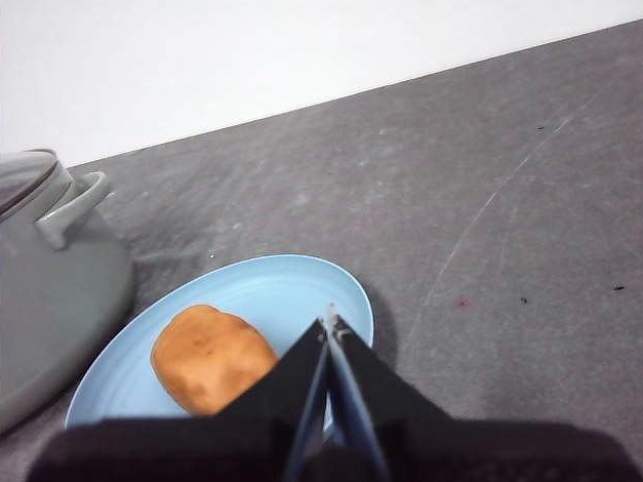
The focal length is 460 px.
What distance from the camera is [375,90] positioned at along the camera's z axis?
0.730m

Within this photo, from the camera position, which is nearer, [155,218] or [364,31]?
[155,218]

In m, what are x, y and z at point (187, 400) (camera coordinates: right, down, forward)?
(-0.072, 0.086, 0.250)

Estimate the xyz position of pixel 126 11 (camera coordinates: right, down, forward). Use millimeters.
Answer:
(-312, -368, 750)

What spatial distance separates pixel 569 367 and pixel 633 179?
0.188m

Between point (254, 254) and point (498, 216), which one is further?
point (254, 254)

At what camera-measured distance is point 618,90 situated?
0.470 m

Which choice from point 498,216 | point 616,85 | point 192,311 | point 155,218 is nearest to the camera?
point 192,311

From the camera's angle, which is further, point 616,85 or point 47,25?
point 47,25

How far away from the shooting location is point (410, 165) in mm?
478

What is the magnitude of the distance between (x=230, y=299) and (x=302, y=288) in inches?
2.34

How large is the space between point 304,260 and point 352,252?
50 mm

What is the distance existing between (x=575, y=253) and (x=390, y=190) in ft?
0.617

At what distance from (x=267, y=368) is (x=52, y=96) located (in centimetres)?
83.6

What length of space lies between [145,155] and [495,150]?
623 millimetres

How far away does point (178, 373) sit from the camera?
0.811 ft

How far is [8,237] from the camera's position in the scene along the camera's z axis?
0.973 ft

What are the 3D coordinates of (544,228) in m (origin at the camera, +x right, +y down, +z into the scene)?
(0.160, -0.009, 0.332)

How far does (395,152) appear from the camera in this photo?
1.704ft

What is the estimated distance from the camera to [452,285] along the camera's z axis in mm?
313

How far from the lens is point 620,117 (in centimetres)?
42.4

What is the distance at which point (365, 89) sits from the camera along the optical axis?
74.7 centimetres

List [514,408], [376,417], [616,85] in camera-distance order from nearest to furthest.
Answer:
[376,417] → [514,408] → [616,85]
